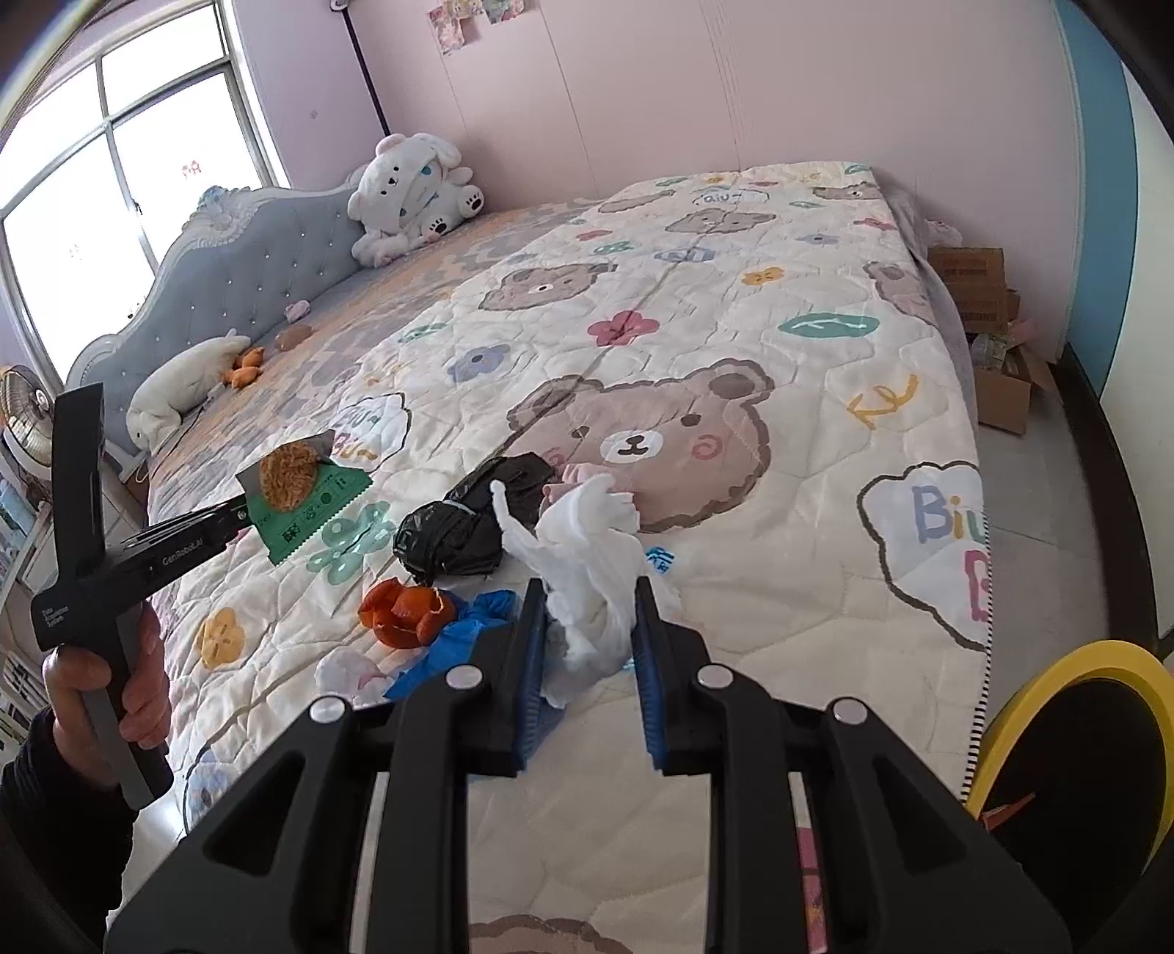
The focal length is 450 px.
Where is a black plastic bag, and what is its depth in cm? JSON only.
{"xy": [456, 535], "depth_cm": 27.4}
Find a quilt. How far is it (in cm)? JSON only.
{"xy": [734, 514], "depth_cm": 26.4}
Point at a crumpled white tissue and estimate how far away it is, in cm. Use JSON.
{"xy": [587, 565], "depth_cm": 12.0}
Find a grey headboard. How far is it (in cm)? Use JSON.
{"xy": [243, 271], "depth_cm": 134.3}
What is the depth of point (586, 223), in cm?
104.9
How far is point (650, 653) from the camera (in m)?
0.09
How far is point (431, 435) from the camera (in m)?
0.43
